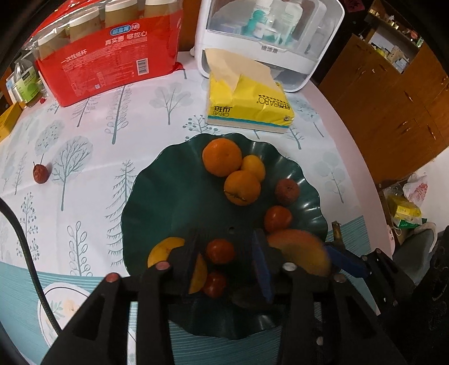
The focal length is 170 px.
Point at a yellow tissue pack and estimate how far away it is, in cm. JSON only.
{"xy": [250, 107], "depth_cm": 22.3}
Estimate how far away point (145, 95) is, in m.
0.26
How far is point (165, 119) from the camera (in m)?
0.24
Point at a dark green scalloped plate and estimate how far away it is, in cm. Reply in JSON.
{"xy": [168, 196], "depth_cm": 19.2}
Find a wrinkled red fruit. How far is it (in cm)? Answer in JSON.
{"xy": [286, 192], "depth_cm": 19.9}
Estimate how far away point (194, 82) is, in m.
0.29
